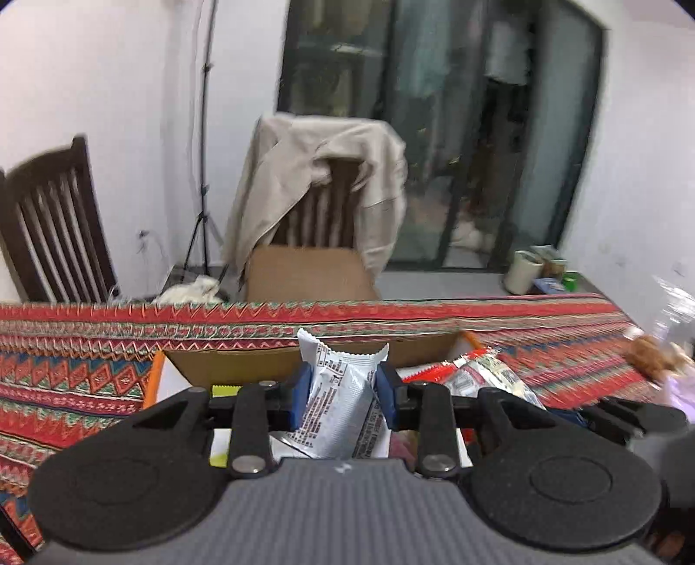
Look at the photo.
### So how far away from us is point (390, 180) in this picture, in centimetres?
Close to 104.7 centimetres.

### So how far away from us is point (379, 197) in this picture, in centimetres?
Close to 106.9 centimetres.

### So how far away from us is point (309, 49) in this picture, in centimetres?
Close to 140.6 centimetres.

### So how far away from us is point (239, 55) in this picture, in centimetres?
Close to 121.0 centimetres.

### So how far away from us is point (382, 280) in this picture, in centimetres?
Close to 203.1 centimetres.

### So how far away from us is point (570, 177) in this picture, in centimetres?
Close to 200.6 centimetres.

